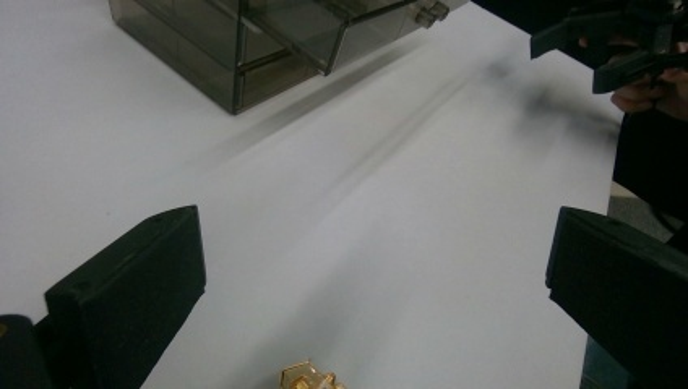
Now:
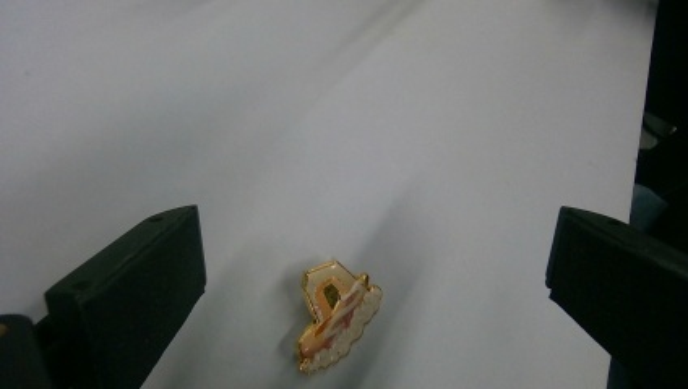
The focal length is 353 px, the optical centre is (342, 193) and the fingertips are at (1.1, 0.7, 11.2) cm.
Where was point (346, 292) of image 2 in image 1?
[315, 387]
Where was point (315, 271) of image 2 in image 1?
[291, 368]
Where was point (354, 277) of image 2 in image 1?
[323, 376]
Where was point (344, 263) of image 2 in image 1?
[316, 364]
